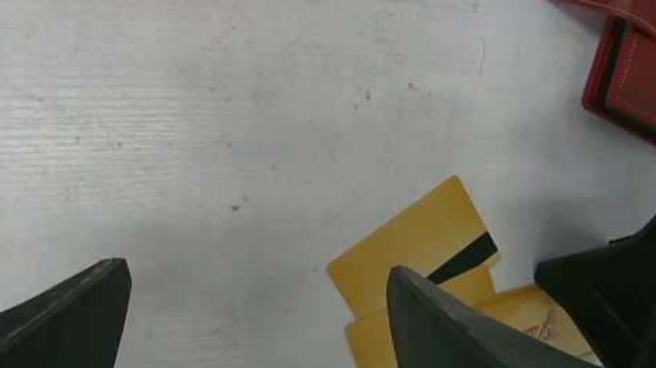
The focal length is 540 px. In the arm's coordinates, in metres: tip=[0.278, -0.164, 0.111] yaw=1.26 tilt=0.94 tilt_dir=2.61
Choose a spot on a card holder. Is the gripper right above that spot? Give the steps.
Card holder: pixel (652, 71)
Spot straight below the gripper: (204, 255)
Offset right in the picture ≈ 0.233 m
Offset up in the picture ≈ 0.097 m
Picture right, in the arm's axes = (cos(yaw), sin(yaw)) = (cos(1.26), sin(1.26)) = (0.306, 0.952)
Picture up, in the arm's axes = (-sin(yaw), cos(yaw)) = (-0.952, 0.306)
Move = offset right * picture right + offset up * picture up = 0.233 * (0.306, 0.952) + 0.097 * (-0.952, 0.306) = (-0.021, 0.251) m
New position = tip + move = (0.278, -0.164) + (-0.021, 0.251) = (0.257, 0.087) m
Distance to move = sqrt((-0.021)^2 + 0.251^2) = 0.252 m
Lined up (within 0.02 m)? 0.252 >= 0.02, so no
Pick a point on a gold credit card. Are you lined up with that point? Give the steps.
Gold credit card: pixel (438, 238)
Spot straight below the gripper: (204, 255)
Offset right in the picture ≈ 0.118 m
Offset up in the picture ≈ 0.008 m
Picture right, in the arm's axes = (cos(yaw), sin(yaw)) = (cos(1.26), sin(1.26)) = (0.306, 0.952)
Picture up, in the arm's axes = (-sin(yaw), cos(yaw)) = (-0.952, 0.306)
Move = offset right * picture right + offset up * picture up = 0.118 * (0.306, 0.952) + 0.008 * (-0.952, 0.306) = (0.028, 0.115) m
New position = tip + move = (0.278, -0.164) + (0.028, 0.115) = (0.306, -0.049) m
Distance to move = sqrt(0.028^2 + 0.115^2) = 0.118 m
Lined up (within 0.02 m)? 0.118 >= 0.02, so no
